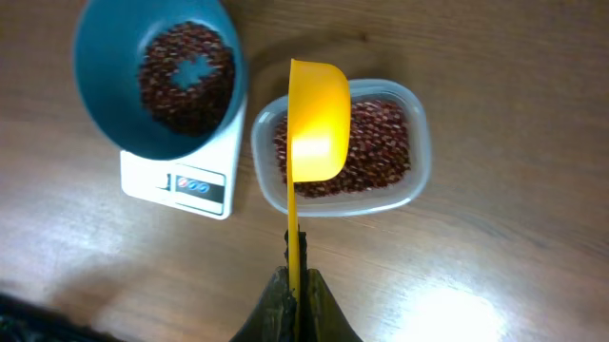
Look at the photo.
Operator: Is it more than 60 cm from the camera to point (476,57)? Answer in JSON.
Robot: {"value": false}
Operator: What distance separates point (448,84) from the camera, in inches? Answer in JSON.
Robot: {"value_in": 12.6}
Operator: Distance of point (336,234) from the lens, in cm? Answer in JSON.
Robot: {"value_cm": 37.3}
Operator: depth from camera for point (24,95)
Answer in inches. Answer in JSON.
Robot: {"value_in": 17.1}
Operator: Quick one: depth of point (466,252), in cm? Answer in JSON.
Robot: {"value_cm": 34.5}
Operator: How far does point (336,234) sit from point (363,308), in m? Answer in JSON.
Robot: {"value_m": 0.101}
